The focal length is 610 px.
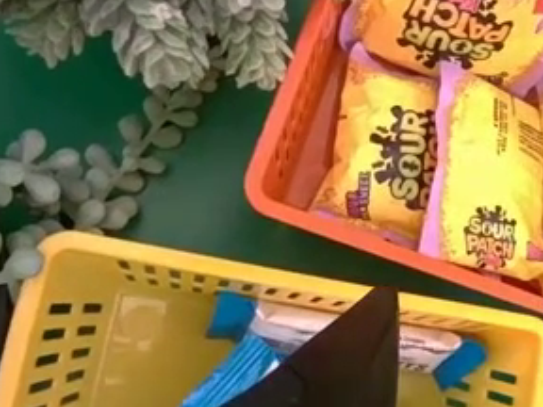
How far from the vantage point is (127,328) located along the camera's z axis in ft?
0.73

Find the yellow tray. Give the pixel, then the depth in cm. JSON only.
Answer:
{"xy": [114, 334], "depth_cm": 22.2}

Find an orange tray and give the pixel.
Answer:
(293, 129)

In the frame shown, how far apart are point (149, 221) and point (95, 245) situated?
59 mm

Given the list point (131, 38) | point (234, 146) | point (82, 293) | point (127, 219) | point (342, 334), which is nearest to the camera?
point (342, 334)

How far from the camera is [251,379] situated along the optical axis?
19.1 cm

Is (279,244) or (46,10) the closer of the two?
(46,10)

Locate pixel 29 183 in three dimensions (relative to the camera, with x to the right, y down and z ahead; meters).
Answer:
(-0.061, -0.005, 0.174)

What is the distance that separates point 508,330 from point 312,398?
0.459 ft

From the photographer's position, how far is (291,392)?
67 millimetres

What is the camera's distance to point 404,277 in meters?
0.24

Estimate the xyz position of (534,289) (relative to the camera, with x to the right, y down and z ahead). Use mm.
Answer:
(102, 34, 224)

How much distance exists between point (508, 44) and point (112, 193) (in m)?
0.15

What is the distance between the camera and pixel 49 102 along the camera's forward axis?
9.09 inches

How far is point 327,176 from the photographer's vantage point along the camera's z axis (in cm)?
22.4

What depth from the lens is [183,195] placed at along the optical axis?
0.23 meters

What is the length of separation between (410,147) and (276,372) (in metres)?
0.16

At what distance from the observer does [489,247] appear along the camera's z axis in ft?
0.69

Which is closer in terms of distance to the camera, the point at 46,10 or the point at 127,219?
the point at 46,10
